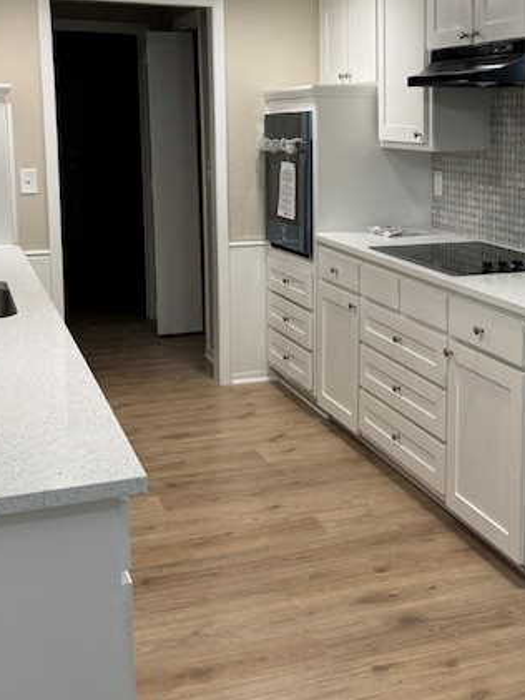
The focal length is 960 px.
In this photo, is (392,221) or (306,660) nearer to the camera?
(306,660)

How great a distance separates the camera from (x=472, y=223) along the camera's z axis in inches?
172

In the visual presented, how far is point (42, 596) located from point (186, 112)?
16.7 feet

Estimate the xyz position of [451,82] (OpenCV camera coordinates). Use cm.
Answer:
(73, -103, 358)

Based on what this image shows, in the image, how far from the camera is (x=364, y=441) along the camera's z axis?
4373 millimetres

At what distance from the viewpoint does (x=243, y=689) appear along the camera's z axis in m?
2.64

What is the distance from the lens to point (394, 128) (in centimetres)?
439

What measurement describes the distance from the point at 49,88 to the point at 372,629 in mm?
3165

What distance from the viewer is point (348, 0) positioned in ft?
15.7

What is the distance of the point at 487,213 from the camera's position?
13.9 ft

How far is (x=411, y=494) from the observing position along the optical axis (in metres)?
3.84

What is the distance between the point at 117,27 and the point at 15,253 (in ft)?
10.1

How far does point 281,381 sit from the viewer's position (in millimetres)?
5415

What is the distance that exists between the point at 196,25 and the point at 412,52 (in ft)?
7.21

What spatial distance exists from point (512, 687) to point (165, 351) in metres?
3.93

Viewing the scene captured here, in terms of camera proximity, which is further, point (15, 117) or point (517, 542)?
point (15, 117)

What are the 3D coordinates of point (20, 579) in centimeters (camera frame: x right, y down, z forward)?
(-39, 37, 164)

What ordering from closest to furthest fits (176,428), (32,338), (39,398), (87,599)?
1. (87,599)
2. (39,398)
3. (32,338)
4. (176,428)

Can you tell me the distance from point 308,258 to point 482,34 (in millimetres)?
1523

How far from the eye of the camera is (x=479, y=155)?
424 cm

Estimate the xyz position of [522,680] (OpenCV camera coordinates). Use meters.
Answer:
(0.69, 0.86, 2.62)

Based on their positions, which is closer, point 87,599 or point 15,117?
point 87,599

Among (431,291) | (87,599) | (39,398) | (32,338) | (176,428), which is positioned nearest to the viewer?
(87,599)
